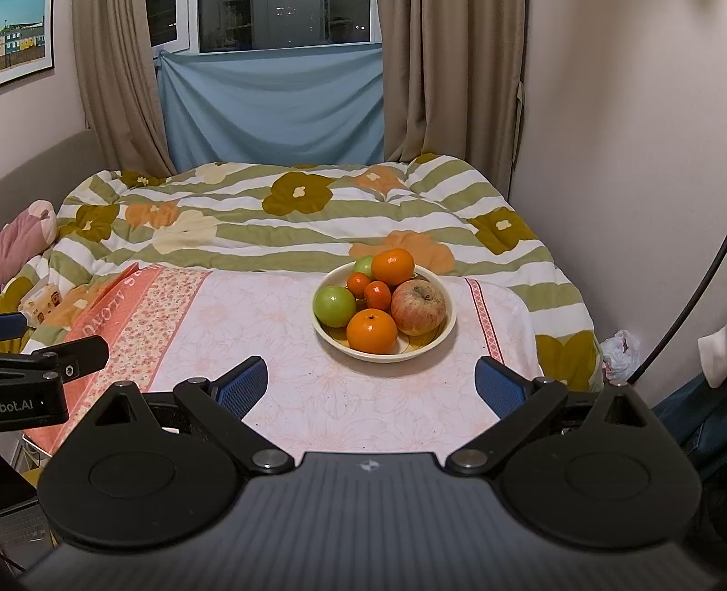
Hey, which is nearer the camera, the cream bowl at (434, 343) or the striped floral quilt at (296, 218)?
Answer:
the cream bowl
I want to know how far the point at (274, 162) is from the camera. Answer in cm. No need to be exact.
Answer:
162 cm
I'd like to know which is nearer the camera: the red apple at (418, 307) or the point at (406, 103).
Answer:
the red apple at (418, 307)
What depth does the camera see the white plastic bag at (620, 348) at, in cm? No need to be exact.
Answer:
73 cm
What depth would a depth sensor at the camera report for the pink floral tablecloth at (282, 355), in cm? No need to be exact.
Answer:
42 cm
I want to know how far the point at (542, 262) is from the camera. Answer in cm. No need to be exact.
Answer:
81 cm
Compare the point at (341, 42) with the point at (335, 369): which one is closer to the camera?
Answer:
the point at (335, 369)
